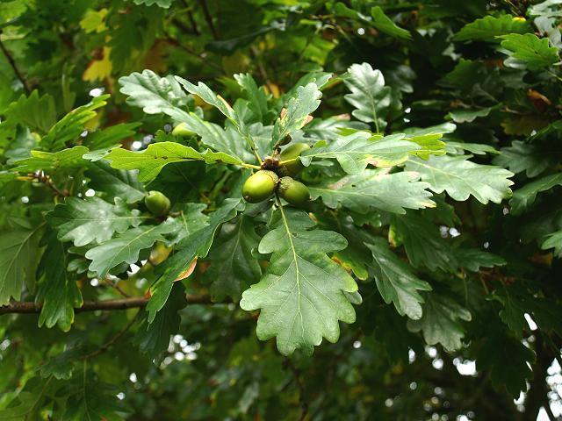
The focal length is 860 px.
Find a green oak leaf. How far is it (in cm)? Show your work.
Position in the image: (299, 284)
Endpoints: (298, 210), (306, 353)
Size in the image = sqrt((306 - 298)^2 + (353 - 210)^2) = 143 px
True size: about 8.5 cm
Distance from the camera = focal length * true size / size in the image = 860 * 8.5 / 143 = 51.1 cm
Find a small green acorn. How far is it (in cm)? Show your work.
Position in the image: (259, 186)
Endpoints: (244, 199), (276, 174)
Size in the image = sqrt((276 - 244)^2 + (199 - 174)^2) = 41 px
True size: about 2.5 cm
Distance from the camera = focal length * true size / size in the image = 860 * 2.5 / 41 = 52.4 cm
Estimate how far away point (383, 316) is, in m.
0.645
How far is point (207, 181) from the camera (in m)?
0.598
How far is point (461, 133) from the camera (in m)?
0.653
